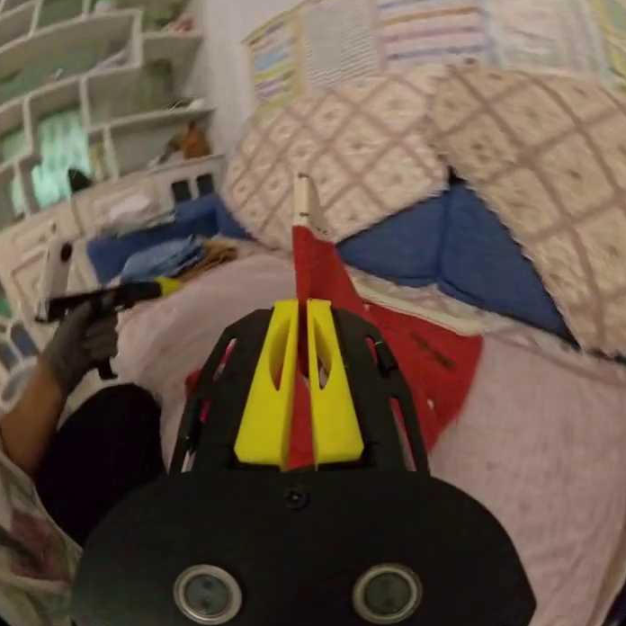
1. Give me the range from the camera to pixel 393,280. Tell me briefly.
Estimated at 736 mm.
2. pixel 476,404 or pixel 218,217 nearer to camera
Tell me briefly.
It looks like pixel 476,404 is nearer.
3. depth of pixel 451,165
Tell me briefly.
It's about 543 mm away.
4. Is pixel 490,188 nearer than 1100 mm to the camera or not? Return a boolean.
True
